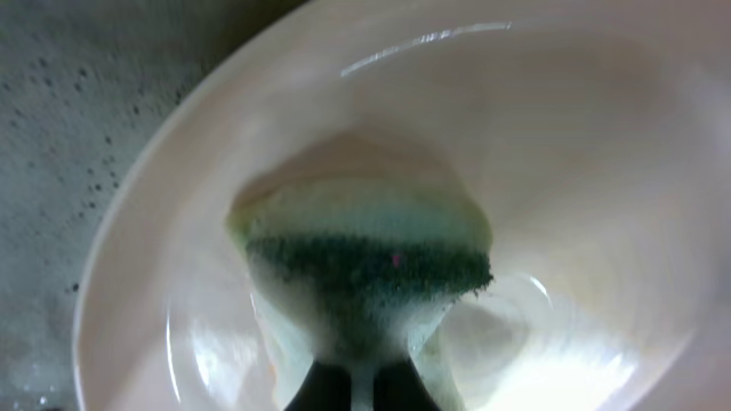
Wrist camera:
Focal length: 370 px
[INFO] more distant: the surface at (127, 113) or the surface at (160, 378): The surface at (160, 378).
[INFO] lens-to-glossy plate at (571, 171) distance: 8.8 cm.
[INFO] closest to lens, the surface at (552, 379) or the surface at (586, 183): The surface at (586, 183).
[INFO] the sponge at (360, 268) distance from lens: 8.2 cm.
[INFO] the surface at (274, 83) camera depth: 7.1 cm.
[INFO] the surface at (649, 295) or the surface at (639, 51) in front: The surface at (639, 51).
